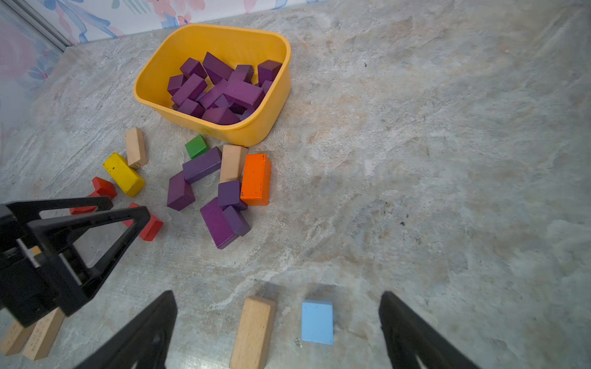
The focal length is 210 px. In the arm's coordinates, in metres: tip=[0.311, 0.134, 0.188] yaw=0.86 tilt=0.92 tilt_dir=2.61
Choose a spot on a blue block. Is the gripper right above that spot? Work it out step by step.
Blue block: at (317, 310)
Where the gripper would land: (315, 293)
Gap right in the image ≈ 0.004 m
Gap up in the image ≈ -0.015 m
Image right, in the arm's axes = (cos(yaw), sin(yaw)) = (cos(0.86), sin(0.86)) = (0.652, 0.758)
Image up, in the arm's axes = (-sin(yaw), cos(yaw)) = (-0.758, 0.652)
Move = gap right * image right + gap up * image up = 0.004 * (0.652, 0.758) + (-0.015) * (-0.758, 0.652) = (0.014, -0.007) m
Goal = tip + move = (0.311, 0.134) + (0.014, -0.007) = (0.325, 0.127) m
Length of the move = sqrt(0.014^2 + (-0.007)^2) = 0.016 m
Lined up (within 0.02 m)? 0.016 < 0.02, so yes
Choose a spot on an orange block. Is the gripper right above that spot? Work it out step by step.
Orange block: at (257, 164)
Where the gripper would land: (315, 293)
Gap right in the image ≈ -0.068 m
Gap up in the image ≈ 0.150 m
Image right, in the arm's axes = (cos(yaw), sin(yaw)) = (cos(0.86), sin(0.86)) = (0.652, 0.758)
Image up, in the arm's axes = (-sin(yaw), cos(yaw)) = (-0.758, 0.652)
Move = gap right * image right + gap up * image up = -0.068 * (0.652, 0.758) + 0.150 * (-0.758, 0.652) = (-0.158, 0.046) m
Goal = tip + move = (0.311, 0.134) + (-0.158, 0.046) = (0.153, 0.180) m
Length of the move = sqrt((-0.158)^2 + 0.046^2) = 0.165 m
Lined up (within 0.02 m)? 0.165 >= 0.02, so no
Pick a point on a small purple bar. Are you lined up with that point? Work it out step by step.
Small purple bar: at (181, 196)
Where the gripper would land: (315, 293)
Gap right in the image ≈ -0.188 m
Gap up in the image ≈ 0.119 m
Image right, in the arm's axes = (cos(yaw), sin(yaw)) = (cos(0.86), sin(0.86)) = (0.652, 0.758)
Image up, in the arm's axes = (-sin(yaw), cos(yaw)) = (-0.758, 0.652)
Move = gap right * image right + gap up * image up = -0.188 * (0.652, 0.758) + 0.119 * (-0.758, 0.652) = (-0.213, -0.065) m
Goal = tip + move = (0.311, 0.134) + (-0.213, -0.065) = (0.098, 0.069) m
Length of the move = sqrt((-0.213)^2 + (-0.065)^2) = 0.223 m
Lined up (within 0.02 m)? 0.223 >= 0.02, so no
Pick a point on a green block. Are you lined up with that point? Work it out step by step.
Green block: at (195, 146)
Where the gripper would land: (315, 293)
Gap right in the image ≈ -0.185 m
Gap up in the image ≈ 0.204 m
Image right, in the arm's axes = (cos(yaw), sin(yaw)) = (cos(0.86), sin(0.86)) = (0.652, 0.758)
Image up, in the arm's axes = (-sin(yaw), cos(yaw)) = (-0.758, 0.652)
Move = gap right * image right + gap up * image up = -0.185 * (0.652, 0.758) + 0.204 * (-0.758, 0.652) = (-0.275, -0.007) m
Goal = tip + move = (0.311, 0.134) + (-0.275, -0.007) = (0.036, 0.127) m
Length of the move = sqrt((-0.275)^2 + (-0.007)^2) = 0.275 m
Lined up (within 0.02 m)? 0.275 >= 0.02, so no
